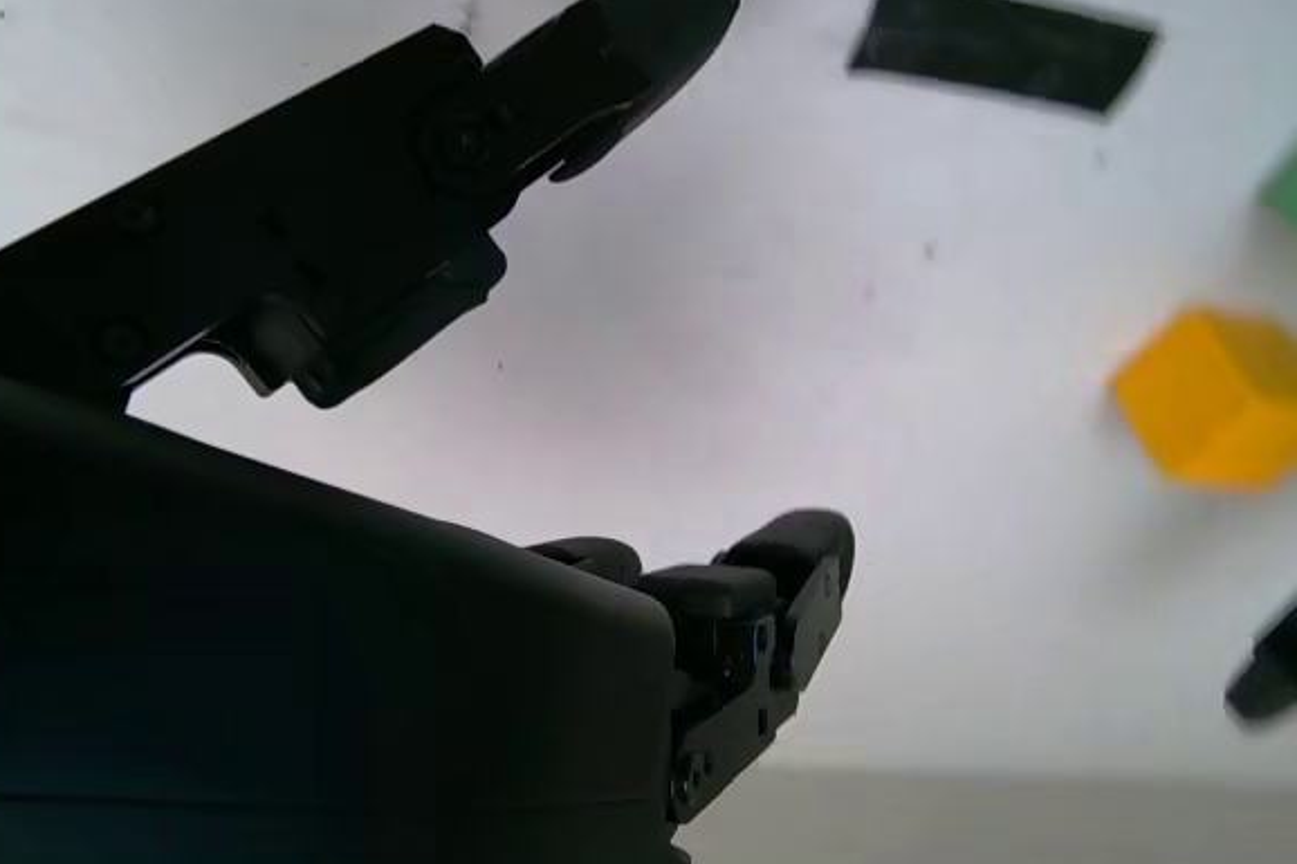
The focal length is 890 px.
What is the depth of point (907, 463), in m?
0.395
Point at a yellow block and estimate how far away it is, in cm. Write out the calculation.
Position in the image: (1208, 396)
Edge pixels: (1202, 306), (1202, 488)
Size in the image = 488 − 306 = 182 px
Physical size ≈ 6.7 cm
Distance = focal length × physical size / size in the image = 890 × 6.7 / 182 = 32.8 cm
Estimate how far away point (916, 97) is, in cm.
25.6
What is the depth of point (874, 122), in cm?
26.2
